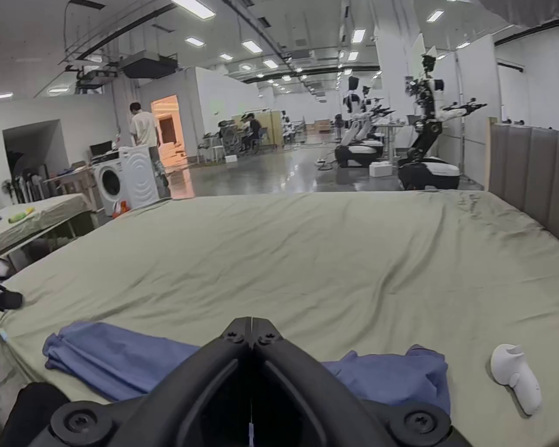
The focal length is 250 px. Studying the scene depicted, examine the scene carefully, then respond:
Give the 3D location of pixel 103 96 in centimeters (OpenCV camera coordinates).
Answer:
(-559.1, -415.9, 591.5)

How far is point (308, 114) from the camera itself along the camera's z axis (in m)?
7.453

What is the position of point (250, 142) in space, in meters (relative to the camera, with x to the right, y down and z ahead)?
(-0.823, -2.403, 7.057)

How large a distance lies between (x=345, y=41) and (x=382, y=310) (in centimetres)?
881.1

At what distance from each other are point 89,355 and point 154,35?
919.3 centimetres

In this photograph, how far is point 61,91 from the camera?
4636mm

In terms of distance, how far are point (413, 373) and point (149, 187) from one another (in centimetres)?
337.7

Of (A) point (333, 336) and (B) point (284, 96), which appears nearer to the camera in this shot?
(A) point (333, 336)

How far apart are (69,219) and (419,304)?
2.144 meters

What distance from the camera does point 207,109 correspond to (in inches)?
272.00

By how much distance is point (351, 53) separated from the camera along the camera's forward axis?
6585mm

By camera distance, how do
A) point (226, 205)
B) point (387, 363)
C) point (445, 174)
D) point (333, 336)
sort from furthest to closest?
point (445, 174)
point (226, 205)
point (333, 336)
point (387, 363)

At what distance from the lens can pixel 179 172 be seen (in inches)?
232.40

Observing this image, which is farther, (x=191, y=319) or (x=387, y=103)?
(x=387, y=103)

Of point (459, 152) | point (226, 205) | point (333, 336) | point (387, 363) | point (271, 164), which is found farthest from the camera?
point (271, 164)

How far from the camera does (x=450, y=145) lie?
10.428 feet

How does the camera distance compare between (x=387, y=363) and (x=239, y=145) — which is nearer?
(x=387, y=363)

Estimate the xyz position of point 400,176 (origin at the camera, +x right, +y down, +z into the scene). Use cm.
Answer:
(135.5, -51.1, 253.8)

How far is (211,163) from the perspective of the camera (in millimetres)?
6492

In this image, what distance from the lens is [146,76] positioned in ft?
19.661

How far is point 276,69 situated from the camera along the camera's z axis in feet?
24.134

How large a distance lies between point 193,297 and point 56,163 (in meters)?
8.016

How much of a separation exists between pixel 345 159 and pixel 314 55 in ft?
17.991
